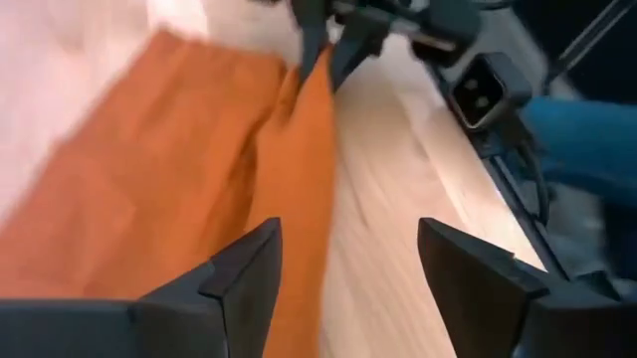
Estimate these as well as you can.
Say the depth of the fabric seen at [195, 158]. (Unit: cm) Answer: ~20.9 cm
Measure the sideways offset of the fabric seen at [195, 158] from the jaws. (Unit: cm) Answer: left: 9.2 cm
